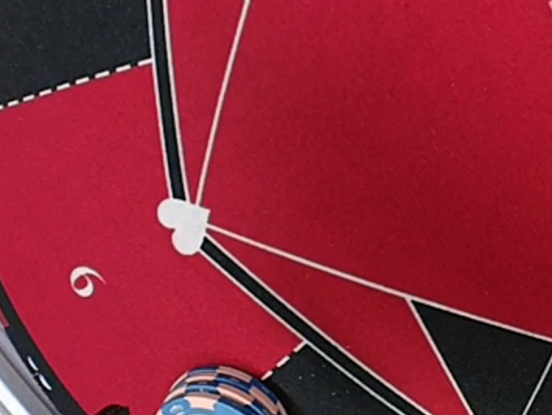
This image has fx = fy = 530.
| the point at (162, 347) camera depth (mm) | 157 |
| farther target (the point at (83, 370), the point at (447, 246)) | point at (83, 370) |
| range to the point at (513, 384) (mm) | 127 |
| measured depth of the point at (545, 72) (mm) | 108 |
